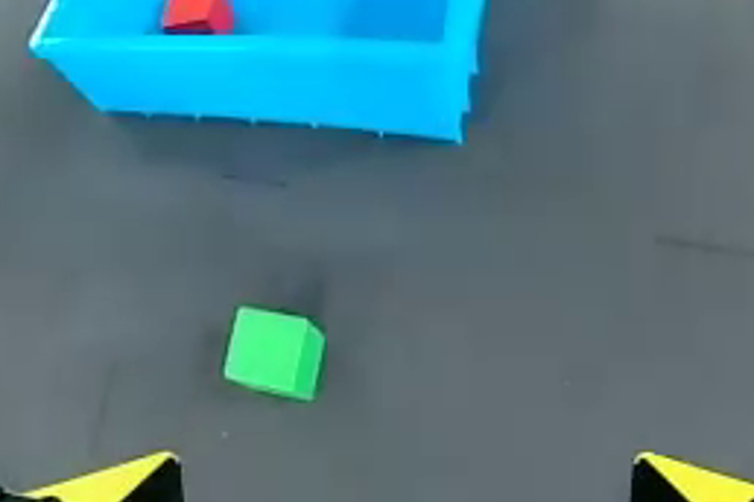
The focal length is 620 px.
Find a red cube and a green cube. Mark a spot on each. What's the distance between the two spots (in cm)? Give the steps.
Red cube: pixel (197, 7), depth ≈ 29.9 cm
Green cube: pixel (276, 348), depth ≈ 22.9 cm
Offset in the image plane ≈ 18.2 cm
Depth offset = 29.9 - 22.9 = 7.0 cm
Distance = √(offset in the image plane² + depth offset²) = √(18.2² + 7.0²) = 19.5 cm
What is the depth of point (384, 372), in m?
0.25
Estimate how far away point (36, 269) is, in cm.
28.6
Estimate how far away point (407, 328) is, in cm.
25.6
